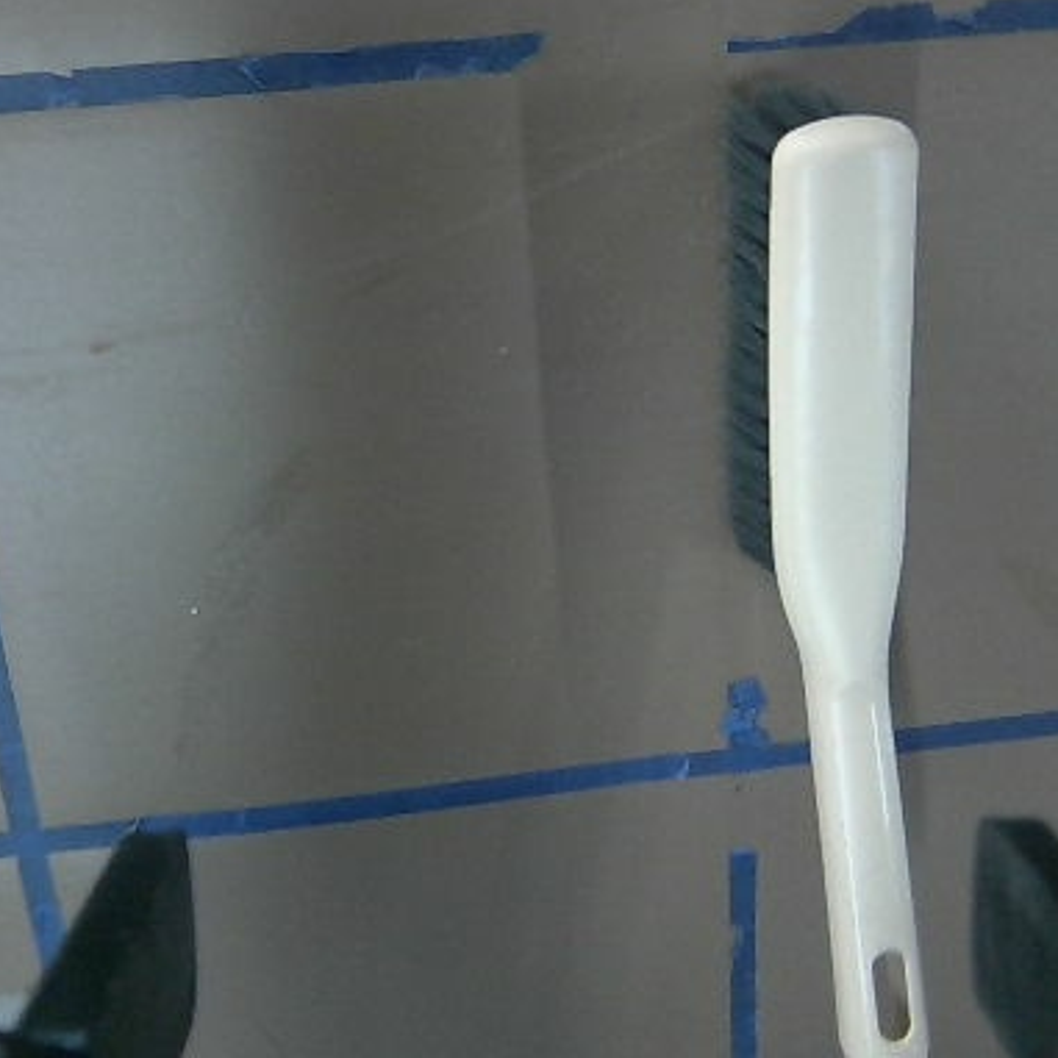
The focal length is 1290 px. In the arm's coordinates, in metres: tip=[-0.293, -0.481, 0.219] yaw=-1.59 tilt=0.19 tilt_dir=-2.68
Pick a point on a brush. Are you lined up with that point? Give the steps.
Brush: pixel (820, 176)
Going straight down, the gripper lands at: (447, 370)
Error right in the image: about 0.093 m
Error up in the image: about 0.061 m
Image right, in the arm's axes = (cos(yaw), sin(yaw)) = (cos(-1.59), sin(-1.59)) = (-0.019, -1.000)
Image up, in the arm's axes = (-sin(yaw), cos(yaw)) = (1.000, -0.019)
Move = error right * image right + error up * image up = 0.093 * (-0.019, -1.000) + 0.061 * (1.000, -0.019) = (0.059, -0.094) m
Target = tip + move = (-0.293, -0.481) + (0.059, -0.094) = (-0.234, -0.575) m
Length of the move = sqrt(0.059^2 + (-0.094)^2) = 0.111 m
Lined up (within 0.02 m)? 0.111 >= 0.02, so no
